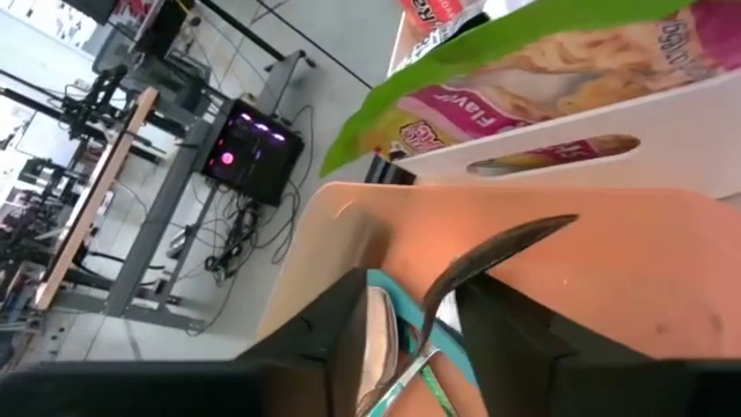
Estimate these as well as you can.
Operator: Robot, how far forward along the tool axis is the teal handle located at (398, 313) from your fingertips?
Robot: It's 8.3 cm.
Operator: Approach-axis distance from fingertips to the teal-handled utensil located at (401, 386), please.
Robot: Estimated 6.0 cm.
Operator: How far is the teal handle located at (398, 313) from the tool's pointing line, up or down, in the wrist camera image?
Robot: 7.0 cm down.
Operator: Does the hand's line of travel pass the teal-handled utensil located at (401, 386) at a distance of 4 cm or less? Reply YES or NO.
Robot: NO.
